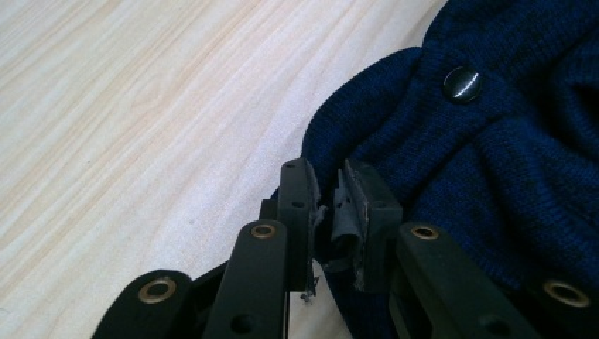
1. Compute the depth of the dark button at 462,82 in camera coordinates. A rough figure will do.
90 millimeters
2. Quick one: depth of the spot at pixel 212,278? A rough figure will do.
68 millimeters
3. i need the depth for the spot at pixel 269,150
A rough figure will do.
139 millimeters
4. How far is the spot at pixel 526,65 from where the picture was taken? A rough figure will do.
88 millimeters
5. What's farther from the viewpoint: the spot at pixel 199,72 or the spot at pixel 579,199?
the spot at pixel 199,72
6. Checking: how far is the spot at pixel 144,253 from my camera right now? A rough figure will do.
133 millimeters
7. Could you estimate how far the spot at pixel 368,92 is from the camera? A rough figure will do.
98 millimeters
